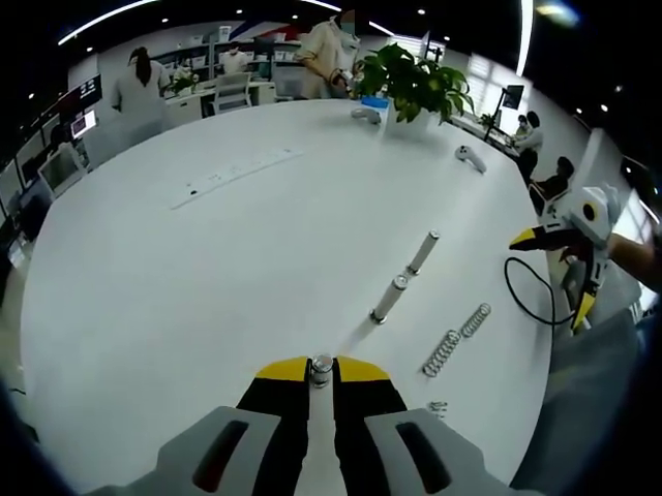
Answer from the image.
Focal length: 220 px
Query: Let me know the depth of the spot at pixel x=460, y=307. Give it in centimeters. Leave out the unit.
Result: 20.6
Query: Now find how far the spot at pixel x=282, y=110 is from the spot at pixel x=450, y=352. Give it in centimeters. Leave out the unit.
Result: 94.2
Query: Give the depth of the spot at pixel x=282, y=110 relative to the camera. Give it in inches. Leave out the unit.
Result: 28.9
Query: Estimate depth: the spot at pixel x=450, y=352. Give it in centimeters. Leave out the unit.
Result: 16.5
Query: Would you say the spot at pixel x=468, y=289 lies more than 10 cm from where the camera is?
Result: yes
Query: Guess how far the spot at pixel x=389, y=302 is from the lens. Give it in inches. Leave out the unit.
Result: 6.4
